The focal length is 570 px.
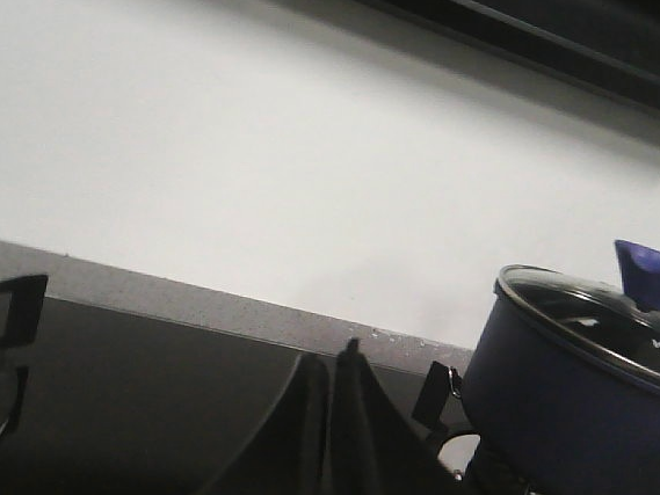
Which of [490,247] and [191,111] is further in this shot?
[490,247]

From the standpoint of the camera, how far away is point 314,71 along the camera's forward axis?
1.737 ft

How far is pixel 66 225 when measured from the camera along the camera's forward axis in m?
0.540

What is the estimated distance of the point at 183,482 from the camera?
0.327 m

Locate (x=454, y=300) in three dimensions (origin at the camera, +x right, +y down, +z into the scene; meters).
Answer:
(0.138, 0.059, 0.633)

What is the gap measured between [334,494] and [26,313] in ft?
1.114

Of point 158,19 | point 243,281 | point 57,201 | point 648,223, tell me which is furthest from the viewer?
point 648,223

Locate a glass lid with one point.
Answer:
(611, 313)

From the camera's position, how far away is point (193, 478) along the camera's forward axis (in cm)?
33.3

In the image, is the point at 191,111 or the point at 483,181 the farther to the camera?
the point at 483,181

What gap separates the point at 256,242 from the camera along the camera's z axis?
576 mm

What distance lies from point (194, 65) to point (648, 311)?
16.07 inches

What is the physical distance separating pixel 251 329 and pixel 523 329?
0.274m

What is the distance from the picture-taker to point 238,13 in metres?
0.502

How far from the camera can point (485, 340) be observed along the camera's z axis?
1.197ft

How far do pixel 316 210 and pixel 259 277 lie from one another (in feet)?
0.301

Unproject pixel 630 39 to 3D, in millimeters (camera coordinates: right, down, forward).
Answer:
(279, -193, 524)

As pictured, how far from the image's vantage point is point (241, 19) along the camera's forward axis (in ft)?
1.655
